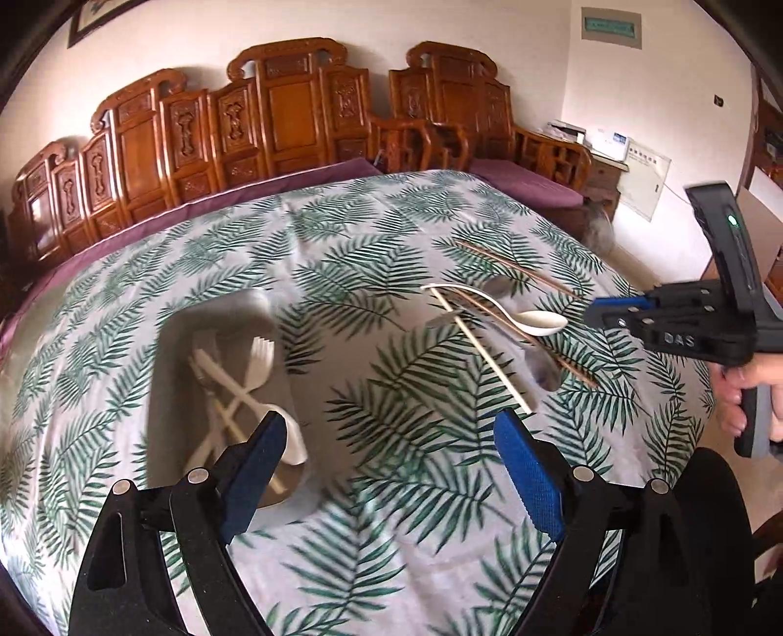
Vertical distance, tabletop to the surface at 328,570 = 0 cm
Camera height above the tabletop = 22 cm
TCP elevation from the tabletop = 11 cm
